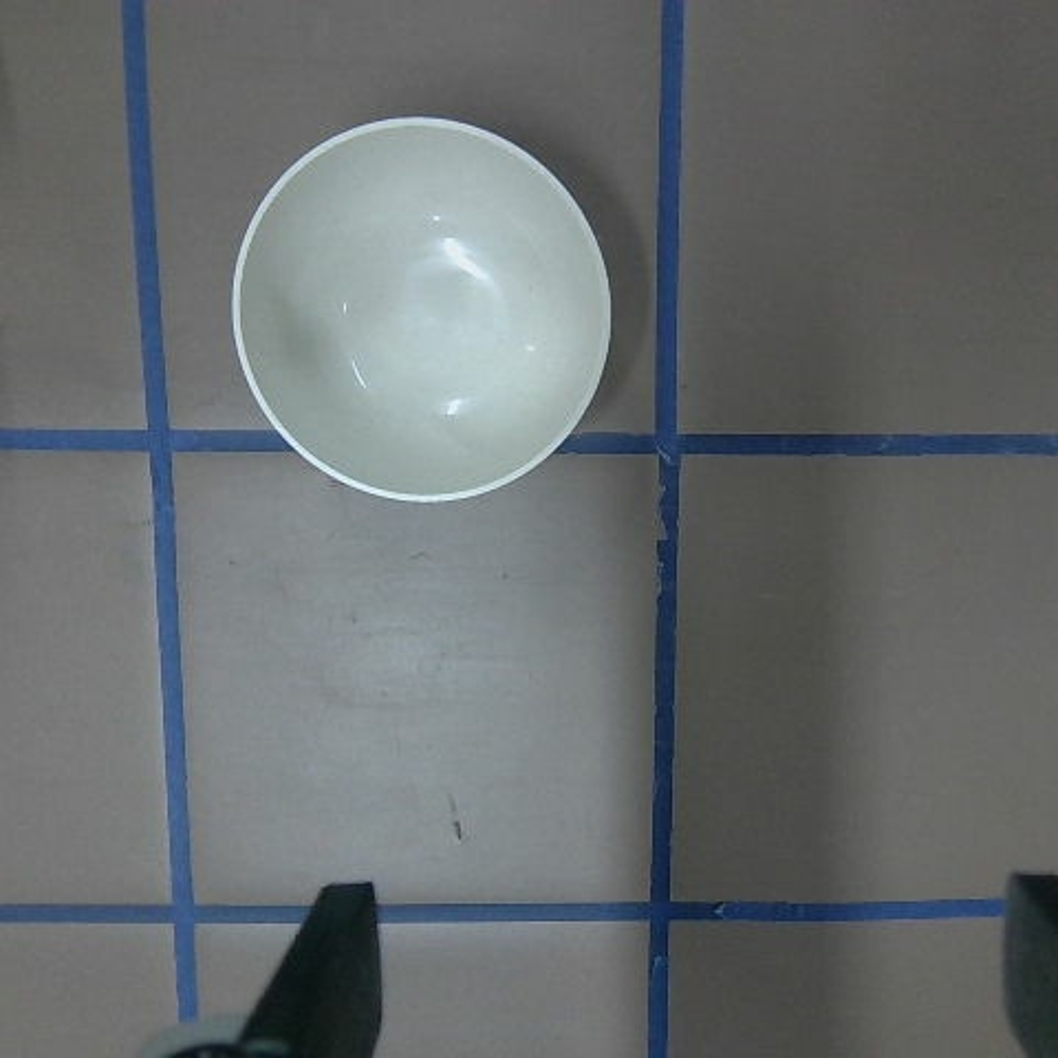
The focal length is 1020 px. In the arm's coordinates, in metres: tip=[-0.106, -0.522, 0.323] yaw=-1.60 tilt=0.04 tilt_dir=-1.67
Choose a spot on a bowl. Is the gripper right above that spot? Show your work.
Bowl: at (419, 285)
Going straight down, the gripper lands at: (607, 570)
Offset right in the picture ≈ -0.084 m
Offset up in the picture ≈ 0.137 m
Picture right, in the arm's axes = (cos(yaw), sin(yaw)) = (cos(-1.60), sin(-1.60)) = (-0.029, -1.000)
Picture up, in the arm's axes = (-sin(yaw), cos(yaw)) = (1.000, -0.029)
Move = offset right × picture right + offset up × picture up = -0.084 × (-0.029, -1.000) + 0.137 × (1.000, -0.029) = (0.139, 0.080) m
Target = tip + move = (-0.106, -0.522) + (0.139, 0.080) = (0.033, -0.442) m
Length of the move = √(0.139² + 0.080²) = 0.160 m
Lined up (within 0.02 m)? 0.160 ≥ 0.02, so no
